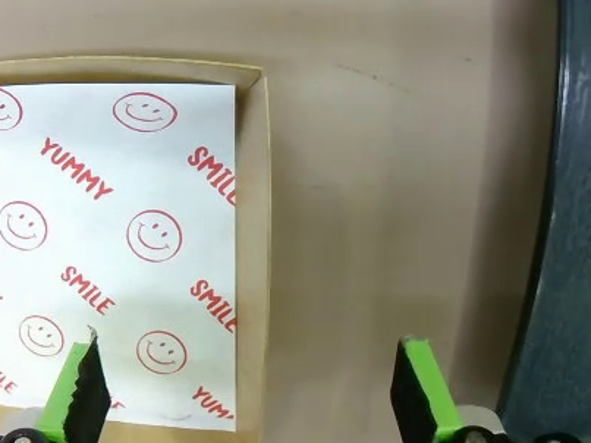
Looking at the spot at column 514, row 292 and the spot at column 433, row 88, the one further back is the spot at column 514, row 292.
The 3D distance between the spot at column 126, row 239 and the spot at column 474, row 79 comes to 11.7cm.
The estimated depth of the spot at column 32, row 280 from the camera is 16.4cm.
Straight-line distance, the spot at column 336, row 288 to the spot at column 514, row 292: 6.2cm.
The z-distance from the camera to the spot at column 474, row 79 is 14.7cm.
